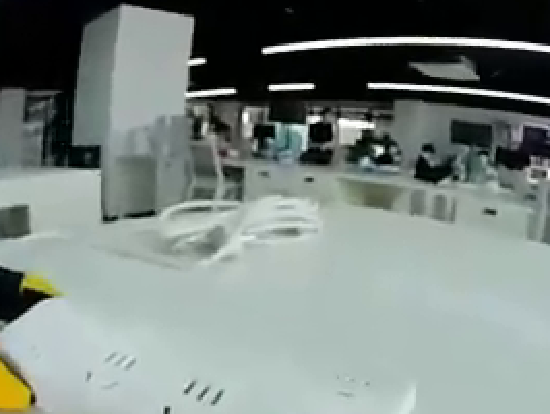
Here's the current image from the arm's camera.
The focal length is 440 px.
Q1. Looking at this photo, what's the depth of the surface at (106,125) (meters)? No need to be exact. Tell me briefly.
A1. I'd estimate 4.2 meters.

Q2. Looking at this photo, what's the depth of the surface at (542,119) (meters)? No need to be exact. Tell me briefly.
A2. I'd estimate 4.3 meters.

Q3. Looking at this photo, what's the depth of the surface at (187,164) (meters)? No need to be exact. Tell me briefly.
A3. I'd estimate 3.7 meters.

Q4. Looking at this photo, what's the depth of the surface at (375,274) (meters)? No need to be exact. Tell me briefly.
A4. I'd estimate 0.5 meters.

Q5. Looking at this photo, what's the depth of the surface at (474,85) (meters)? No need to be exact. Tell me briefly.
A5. I'd estimate 4.6 meters.

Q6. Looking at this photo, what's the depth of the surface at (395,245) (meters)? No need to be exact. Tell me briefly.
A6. I'd estimate 0.6 meters.

